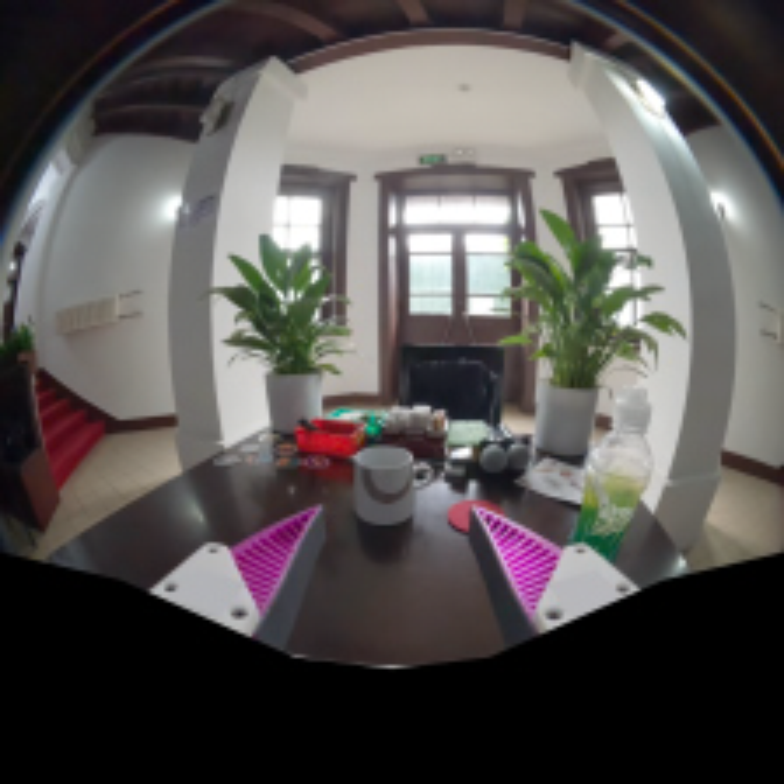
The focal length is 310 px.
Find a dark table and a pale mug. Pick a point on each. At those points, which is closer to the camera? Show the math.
Dark table: at (351, 596), depth ≈ 26.7 cm
Pale mug: at (386, 484), depth ≈ 39.3 cm
Depths: 26.7 < 39.3
Closer to the camera: dark table
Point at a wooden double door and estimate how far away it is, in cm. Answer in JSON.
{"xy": [456, 281], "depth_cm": 359.2}
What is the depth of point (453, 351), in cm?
121.0
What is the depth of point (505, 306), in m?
3.535
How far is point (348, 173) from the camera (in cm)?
310.8
